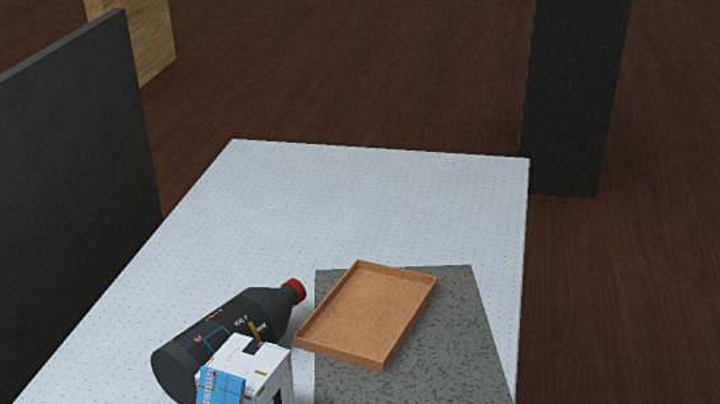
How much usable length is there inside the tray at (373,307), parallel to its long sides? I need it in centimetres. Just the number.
17
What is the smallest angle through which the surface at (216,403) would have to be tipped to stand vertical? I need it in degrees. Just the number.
25
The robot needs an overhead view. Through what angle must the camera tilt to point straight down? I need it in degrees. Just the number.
61
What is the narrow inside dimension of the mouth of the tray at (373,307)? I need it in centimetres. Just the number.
10
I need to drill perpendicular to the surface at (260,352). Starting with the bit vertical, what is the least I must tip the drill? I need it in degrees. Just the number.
0
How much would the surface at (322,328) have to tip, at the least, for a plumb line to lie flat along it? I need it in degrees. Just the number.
90
